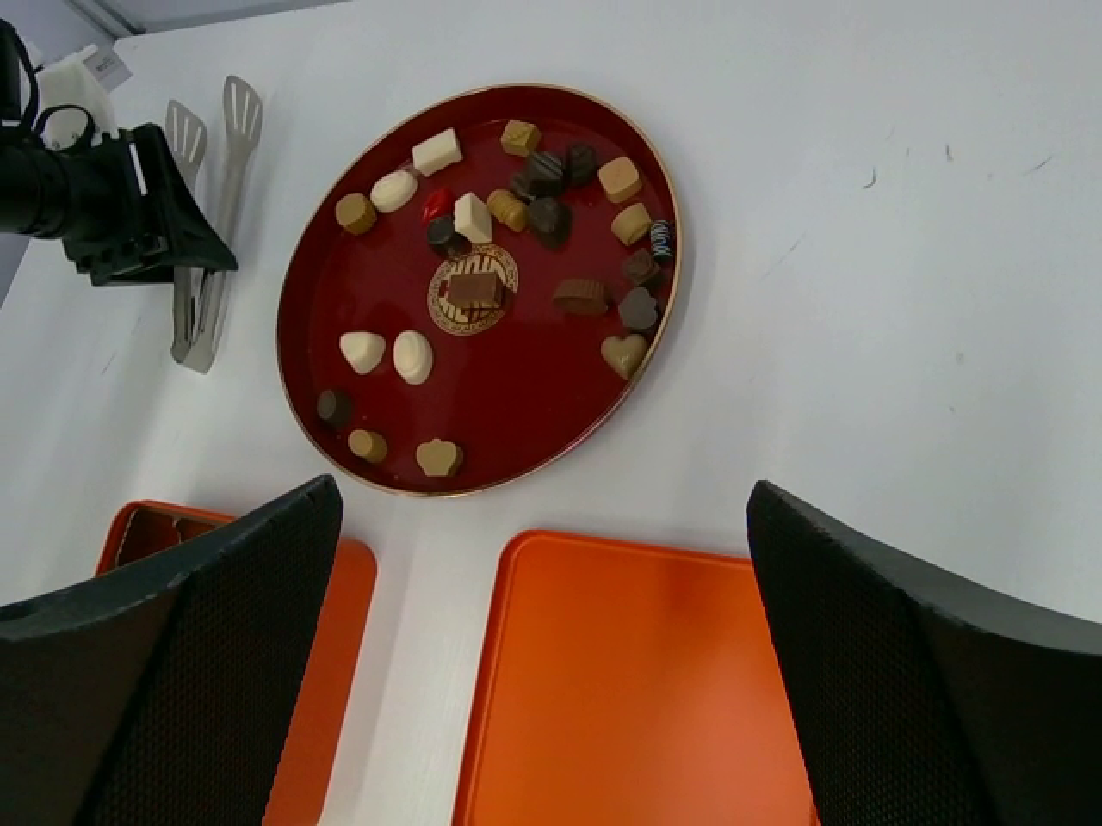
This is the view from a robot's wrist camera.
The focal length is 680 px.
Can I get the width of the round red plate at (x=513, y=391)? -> 0.294 m
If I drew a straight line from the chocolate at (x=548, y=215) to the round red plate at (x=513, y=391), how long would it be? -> 0.118 m
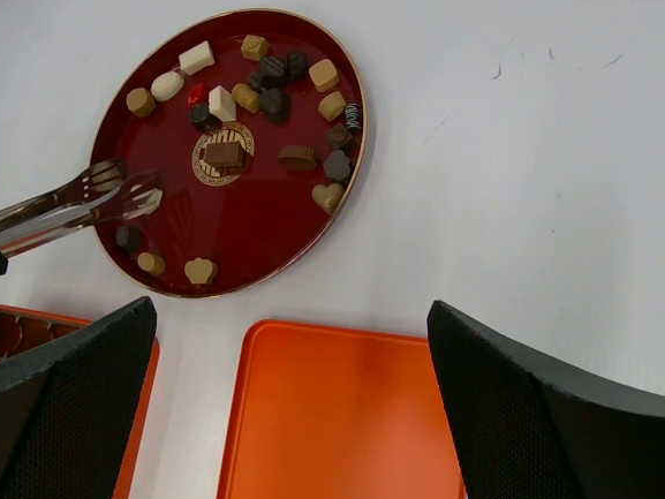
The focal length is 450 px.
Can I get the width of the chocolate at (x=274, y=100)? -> 0.027 m
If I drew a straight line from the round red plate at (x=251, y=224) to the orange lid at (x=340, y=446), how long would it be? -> 0.205 m
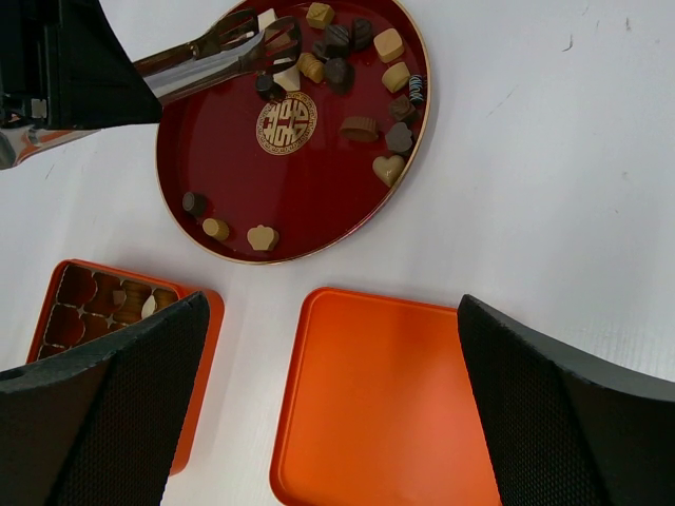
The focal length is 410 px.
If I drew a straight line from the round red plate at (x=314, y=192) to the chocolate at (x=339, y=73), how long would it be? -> 0.115 m
